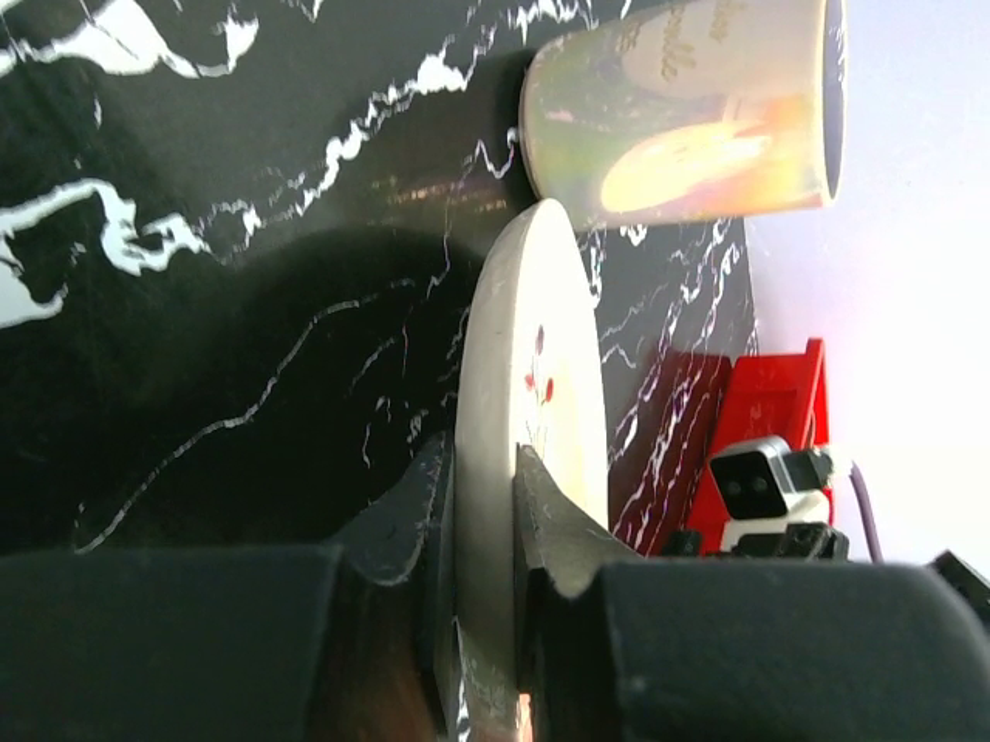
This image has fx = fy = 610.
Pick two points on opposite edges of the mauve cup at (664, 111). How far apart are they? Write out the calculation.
Physical size ≈ 13.5 cm
Edge pixels: (520, 121), (844, 100)
Size in pixels = √((844 − 520)² + (121 − 100)²) = 325 px
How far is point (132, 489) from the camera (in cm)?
13.5
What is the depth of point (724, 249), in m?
0.550
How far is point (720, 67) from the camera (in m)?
0.204
